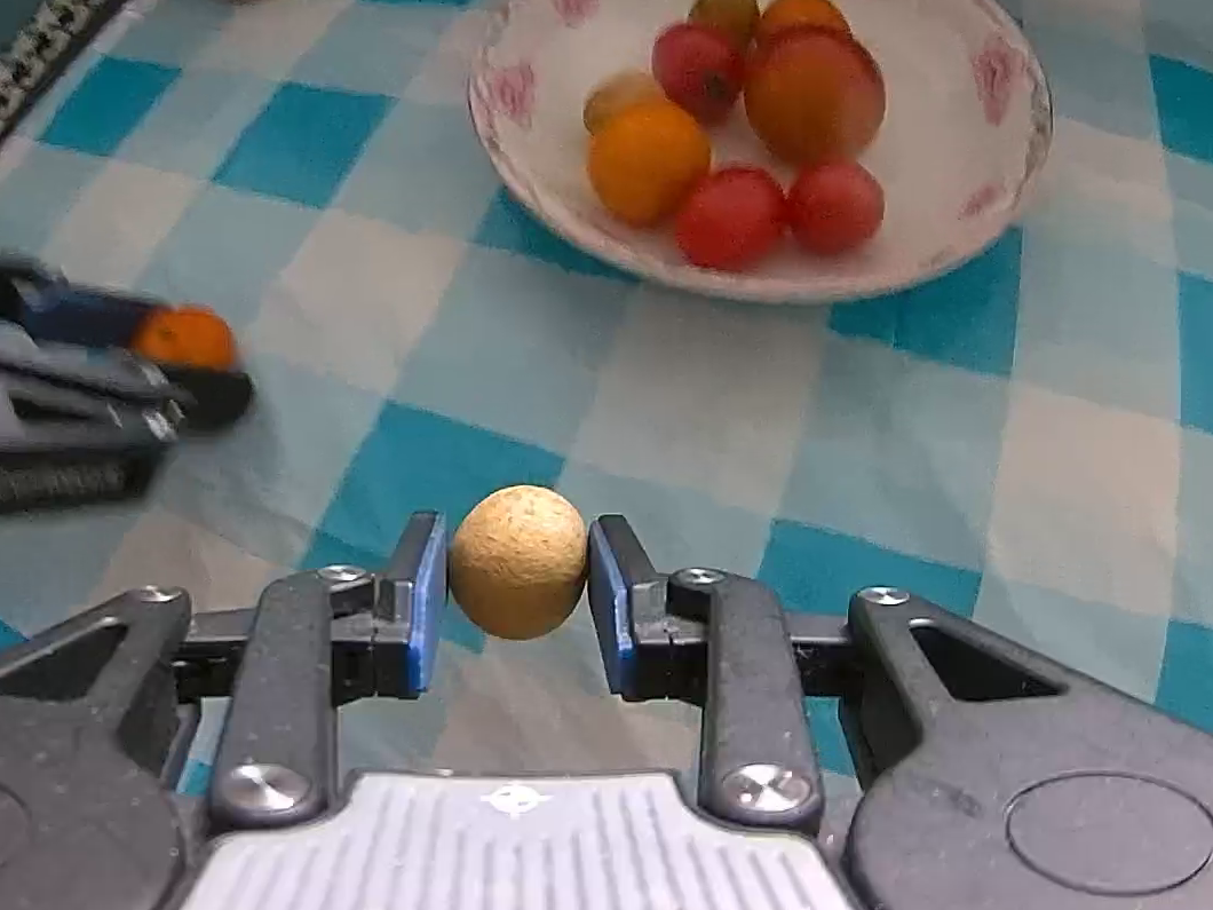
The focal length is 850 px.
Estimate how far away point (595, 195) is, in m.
0.24
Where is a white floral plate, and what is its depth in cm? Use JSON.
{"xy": [956, 153], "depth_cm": 23.5}
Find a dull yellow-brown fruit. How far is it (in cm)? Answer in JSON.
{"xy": [517, 552], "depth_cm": 13.3}
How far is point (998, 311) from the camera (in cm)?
21.7
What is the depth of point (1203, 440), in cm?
18.0
